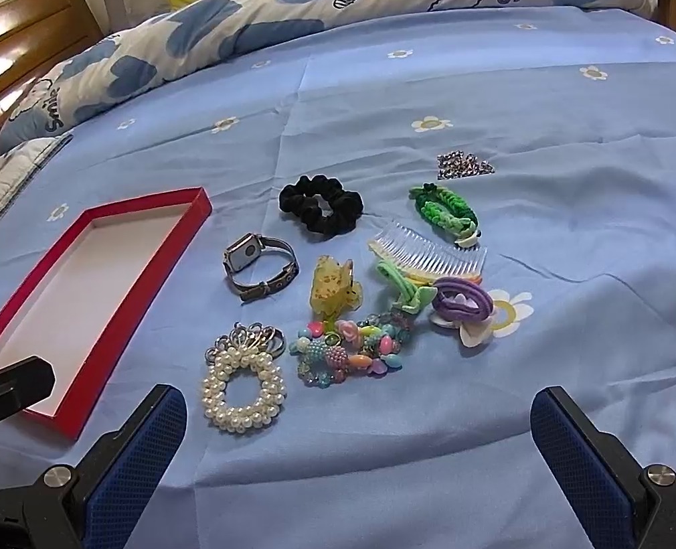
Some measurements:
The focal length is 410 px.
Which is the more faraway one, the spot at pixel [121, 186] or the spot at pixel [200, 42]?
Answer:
spot at pixel [200, 42]
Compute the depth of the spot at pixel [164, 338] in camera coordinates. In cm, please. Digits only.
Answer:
30.5
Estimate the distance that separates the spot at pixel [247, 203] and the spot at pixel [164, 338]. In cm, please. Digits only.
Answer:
17.9
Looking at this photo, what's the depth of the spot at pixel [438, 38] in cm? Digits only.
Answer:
71.6
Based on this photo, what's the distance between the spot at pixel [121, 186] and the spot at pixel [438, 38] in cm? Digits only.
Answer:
64.9
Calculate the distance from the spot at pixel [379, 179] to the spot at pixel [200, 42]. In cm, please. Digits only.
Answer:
80.0
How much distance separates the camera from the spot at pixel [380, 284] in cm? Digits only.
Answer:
29.7
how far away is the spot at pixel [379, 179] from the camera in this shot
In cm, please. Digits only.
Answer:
40.3
